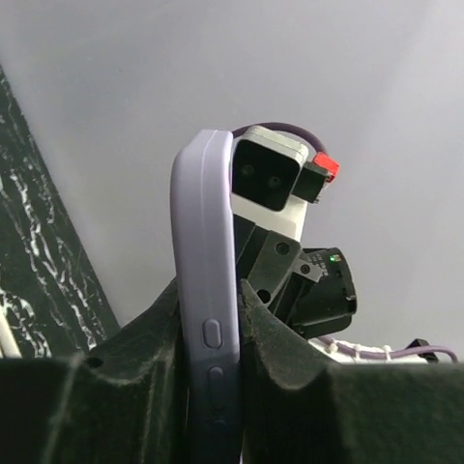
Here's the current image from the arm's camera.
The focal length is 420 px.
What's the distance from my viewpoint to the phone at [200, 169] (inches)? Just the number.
3.4
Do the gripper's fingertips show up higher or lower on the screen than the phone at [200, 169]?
lower
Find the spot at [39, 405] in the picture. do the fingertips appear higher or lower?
higher
